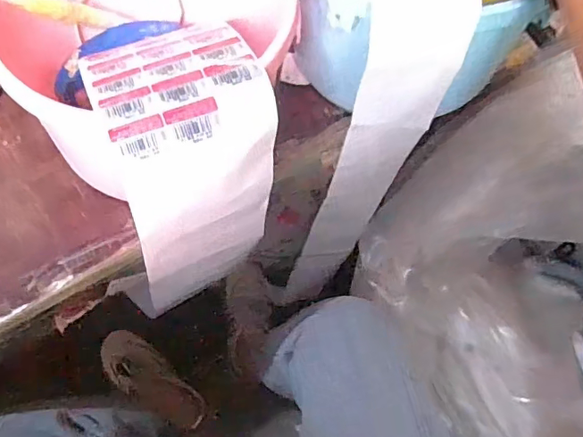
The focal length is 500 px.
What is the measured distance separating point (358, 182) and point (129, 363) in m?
0.551

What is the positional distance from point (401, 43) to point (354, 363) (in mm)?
309

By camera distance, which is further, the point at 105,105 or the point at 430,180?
the point at 430,180

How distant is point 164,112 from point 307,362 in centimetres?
35.9

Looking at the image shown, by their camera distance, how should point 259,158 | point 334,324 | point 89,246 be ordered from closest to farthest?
1. point 259,158
2. point 89,246
3. point 334,324

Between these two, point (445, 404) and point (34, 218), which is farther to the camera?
point (445, 404)

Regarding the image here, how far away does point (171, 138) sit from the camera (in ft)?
1.038

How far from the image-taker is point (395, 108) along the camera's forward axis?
428 millimetres

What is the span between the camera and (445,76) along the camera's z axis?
0.413 metres

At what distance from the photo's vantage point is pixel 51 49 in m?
0.430

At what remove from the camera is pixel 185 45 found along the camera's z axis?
366 millimetres

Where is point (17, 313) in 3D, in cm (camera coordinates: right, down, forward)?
(-22.7, 7.8, 38.2)

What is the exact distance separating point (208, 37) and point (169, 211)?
0.426 ft

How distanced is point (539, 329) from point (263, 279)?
474mm

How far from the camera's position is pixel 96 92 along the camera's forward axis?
13.01 inches

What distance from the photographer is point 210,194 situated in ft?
1.174

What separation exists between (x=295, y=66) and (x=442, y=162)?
0.640 ft

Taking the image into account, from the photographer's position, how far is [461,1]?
1.245 feet

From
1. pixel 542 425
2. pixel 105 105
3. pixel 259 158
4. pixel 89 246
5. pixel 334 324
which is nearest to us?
pixel 105 105

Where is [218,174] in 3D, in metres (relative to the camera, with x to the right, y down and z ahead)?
(-0.051, -0.029, 0.343)

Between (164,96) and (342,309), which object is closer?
(164,96)

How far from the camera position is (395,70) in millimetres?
401

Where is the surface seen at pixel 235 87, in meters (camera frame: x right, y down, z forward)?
(-0.038, -0.082, 0.333)
